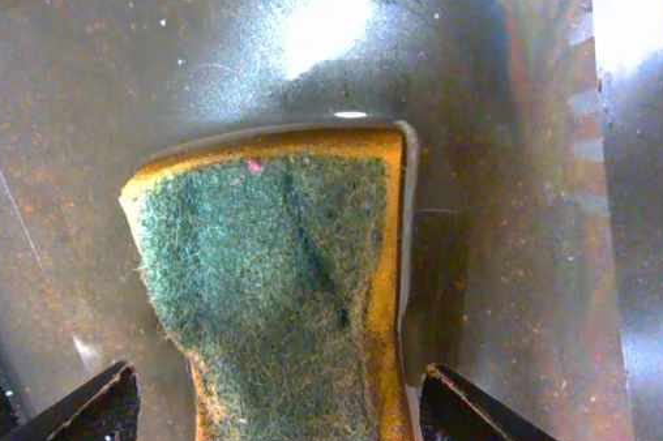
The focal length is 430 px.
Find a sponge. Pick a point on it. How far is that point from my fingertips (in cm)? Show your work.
Where the fingertips would meet: at (277, 386), depth: about 9.5 cm
Sponge: at (262, 214), depth: about 7.7 cm
Forward = object depth - fingertip depth = 7.7 - 9.5 = -1.8 cm
Right of the fingertips: about -0.3 cm
Down from the fingertips: about -3.8 cm
Distance = sqrt(forward^2 + right^2 + down^2) = sqrt((-1.8)^2 + (-0.3)^2 + (-3.8)^2) = 4.2 cm
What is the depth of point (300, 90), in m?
0.09
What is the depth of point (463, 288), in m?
0.10
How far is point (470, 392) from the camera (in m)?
0.08
